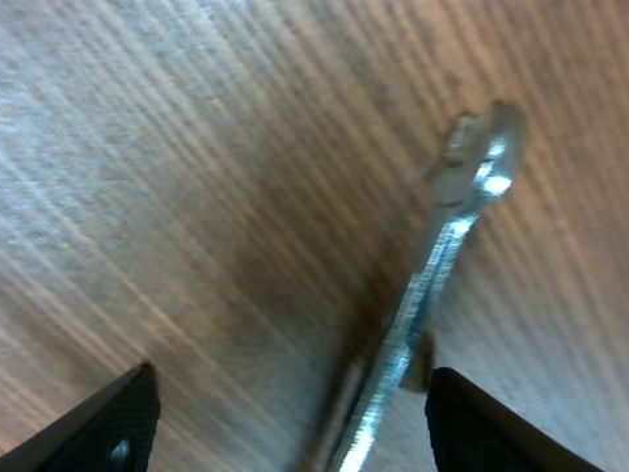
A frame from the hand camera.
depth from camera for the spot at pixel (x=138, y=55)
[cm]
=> 7.5 centimeters.
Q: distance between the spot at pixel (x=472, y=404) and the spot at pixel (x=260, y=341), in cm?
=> Around 4.5 centimeters.
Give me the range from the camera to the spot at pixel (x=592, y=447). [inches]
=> About 4.5 inches from the camera.
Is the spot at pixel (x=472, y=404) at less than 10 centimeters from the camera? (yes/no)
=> Yes.
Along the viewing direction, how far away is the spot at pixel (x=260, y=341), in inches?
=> The depth is 3.7 inches.
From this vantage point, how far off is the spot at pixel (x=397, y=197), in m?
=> Roughly 0.087 meters from the viewpoint.
